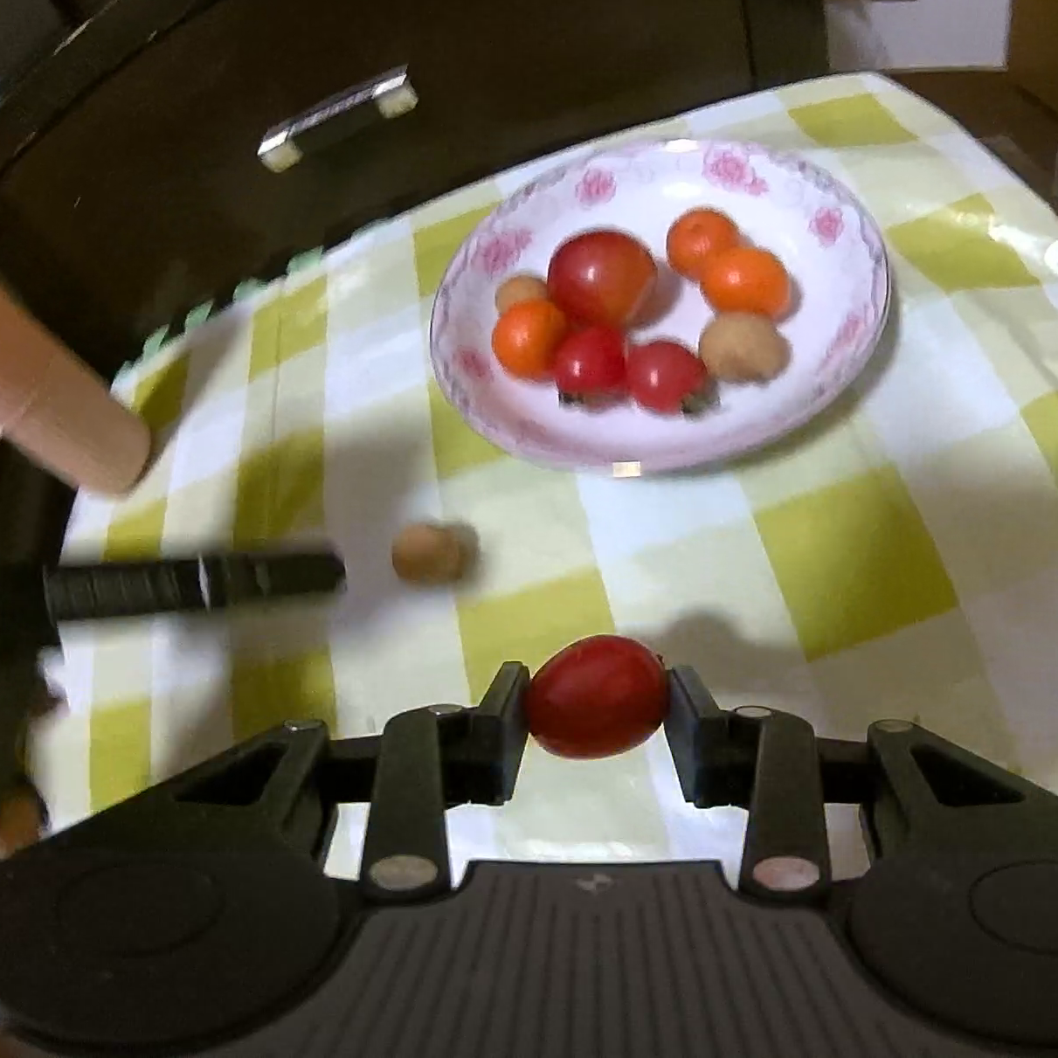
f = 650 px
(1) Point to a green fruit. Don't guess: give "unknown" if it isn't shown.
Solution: unknown
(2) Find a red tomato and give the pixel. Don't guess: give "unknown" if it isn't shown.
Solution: <595, 694>
